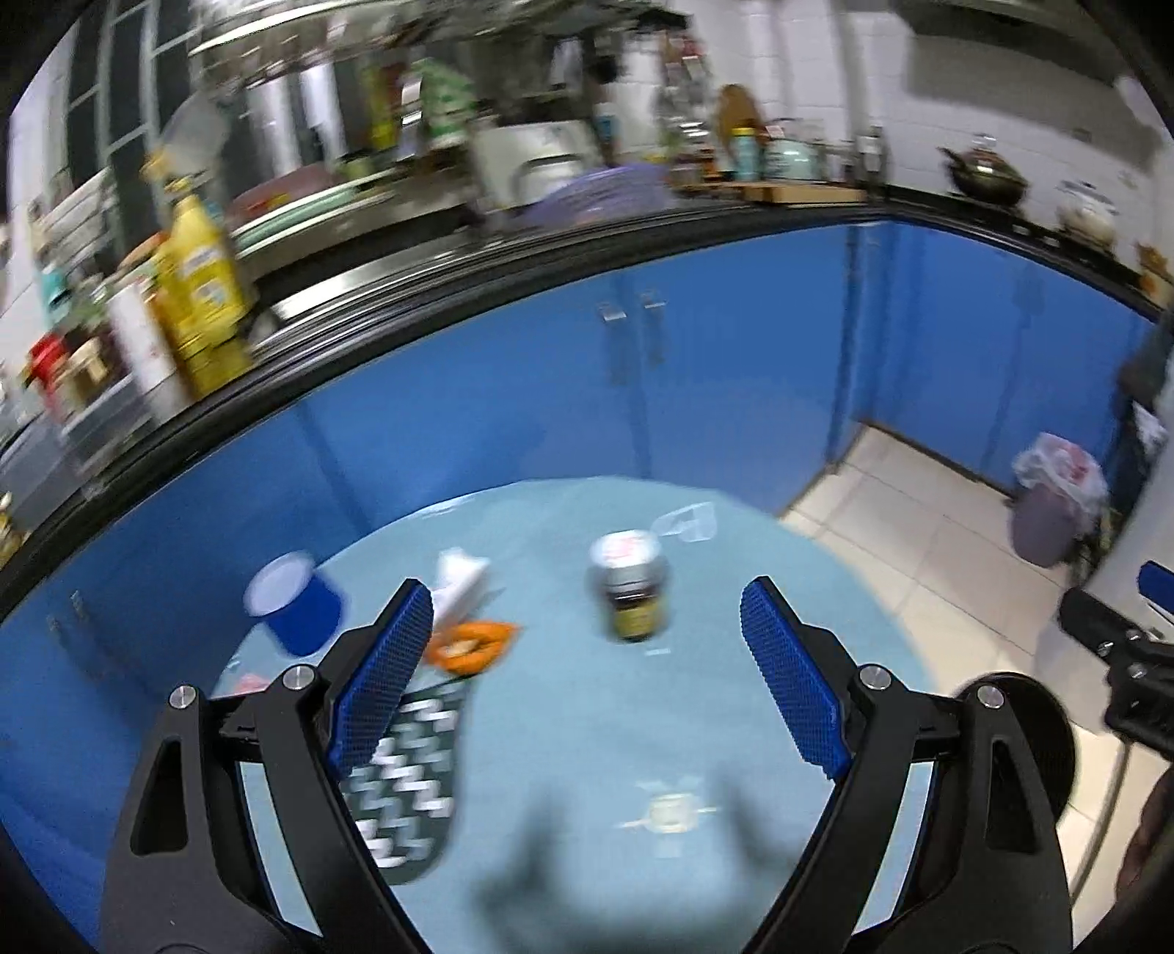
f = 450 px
[request] With the gripper fingers opening to 3 inches, is the dark bottle too wide to fit between them? Return a boolean.
[reply] False
[request] Horizontally in the photo, is the path from the blue cup to the dark bottle to the right or to the left?
[reply] Right.
